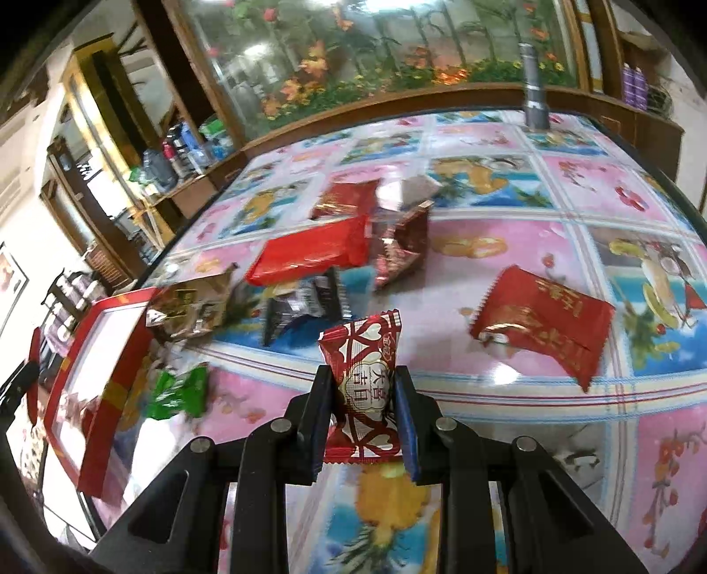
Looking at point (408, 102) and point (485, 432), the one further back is point (408, 102).
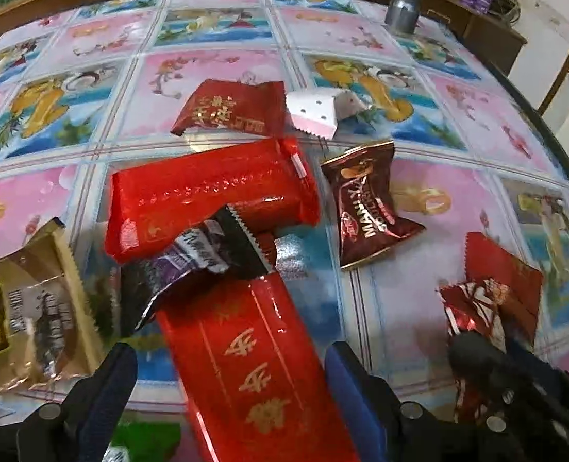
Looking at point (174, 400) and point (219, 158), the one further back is point (219, 158).
